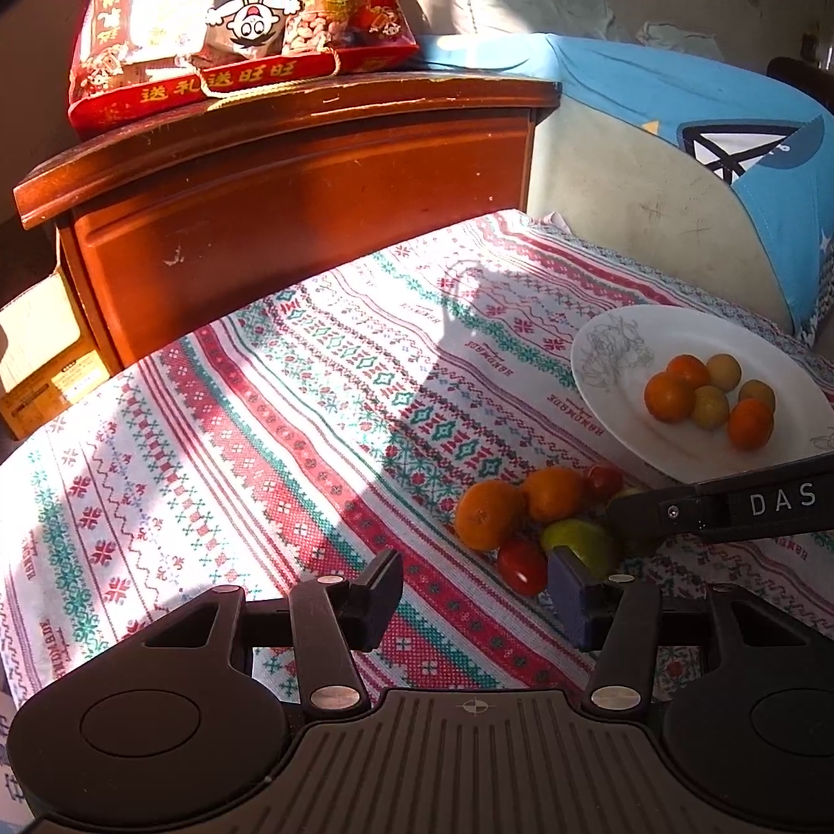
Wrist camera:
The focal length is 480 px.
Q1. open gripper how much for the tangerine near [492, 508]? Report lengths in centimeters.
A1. 2.7

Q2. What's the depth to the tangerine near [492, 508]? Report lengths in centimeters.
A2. 19.8

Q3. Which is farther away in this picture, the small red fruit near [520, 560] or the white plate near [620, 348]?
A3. white plate

